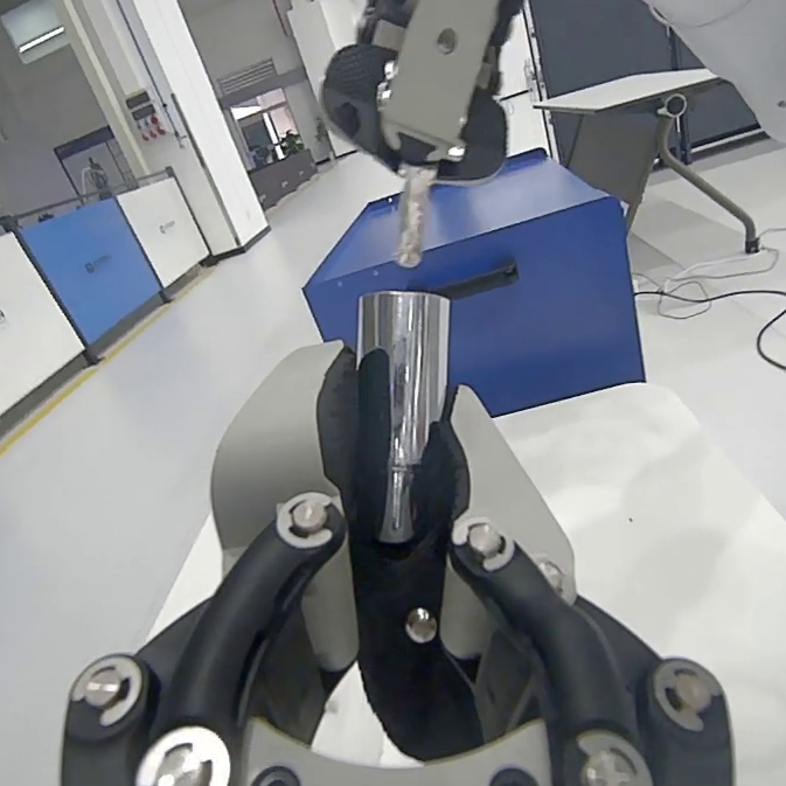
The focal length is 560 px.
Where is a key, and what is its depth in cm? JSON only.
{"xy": [411, 215], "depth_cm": 15.9}
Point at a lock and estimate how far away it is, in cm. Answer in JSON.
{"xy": [401, 384], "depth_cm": 11.2}
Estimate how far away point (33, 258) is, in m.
3.86
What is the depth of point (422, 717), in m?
0.11
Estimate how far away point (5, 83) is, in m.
5.26
